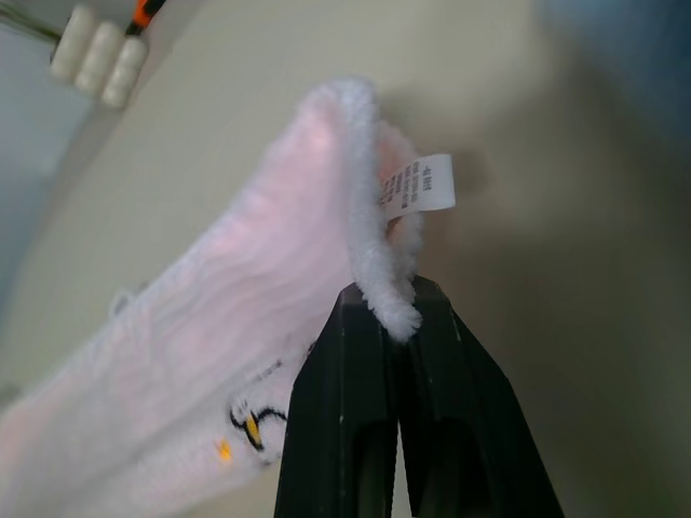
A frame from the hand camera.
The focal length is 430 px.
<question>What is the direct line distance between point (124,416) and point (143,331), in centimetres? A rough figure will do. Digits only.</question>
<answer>4</answer>
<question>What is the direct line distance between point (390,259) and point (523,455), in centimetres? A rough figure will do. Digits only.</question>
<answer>4</answer>
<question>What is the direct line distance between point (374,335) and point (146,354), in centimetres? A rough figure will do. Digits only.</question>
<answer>18</answer>
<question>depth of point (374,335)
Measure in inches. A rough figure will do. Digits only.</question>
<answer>3</answer>
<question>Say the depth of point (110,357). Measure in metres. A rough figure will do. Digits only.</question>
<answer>0.23</answer>
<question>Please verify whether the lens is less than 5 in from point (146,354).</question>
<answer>no</answer>
